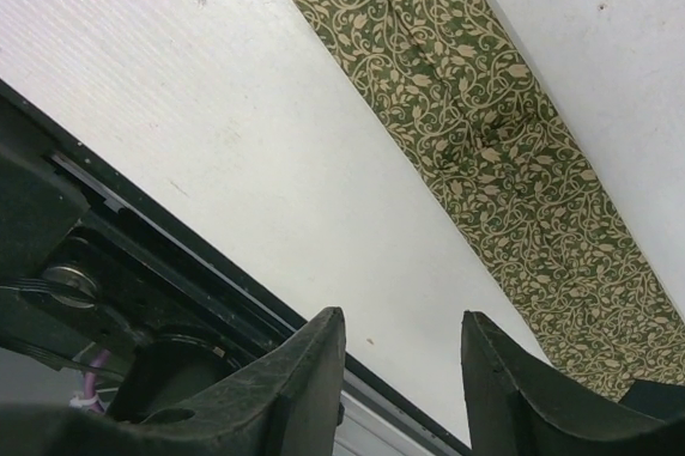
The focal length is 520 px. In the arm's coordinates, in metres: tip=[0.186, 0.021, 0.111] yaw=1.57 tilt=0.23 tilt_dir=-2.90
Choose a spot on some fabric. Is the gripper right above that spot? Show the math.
Fabric: at (406, 26)
Spot straight below the gripper: (417, 159)
Gap right in the picture ≈ -0.004 m
Gap up in the picture ≈ 0.055 m
Picture right, in the arm's axes = (cos(yaw), sin(yaw)) = (cos(1.57), sin(1.57)) = (0.001, 1.000)
Picture up, in the arm's axes = (-sin(yaw), cos(yaw)) = (-1.000, 0.001)
Move = gap right · picture right + gap up · picture up = -0.004 · (0.001, 1.000) + 0.055 · (-1.000, 0.001) = (-0.055, -0.004) m
Target = tip + move = (0.186, 0.021) + (-0.055, -0.004) = (0.131, 0.017) m
Distance to move = √((-0.055)² + (-0.004)²) = 0.055 m
Lined up (within 0.02 m)? 0.055 ≥ 0.02, so no
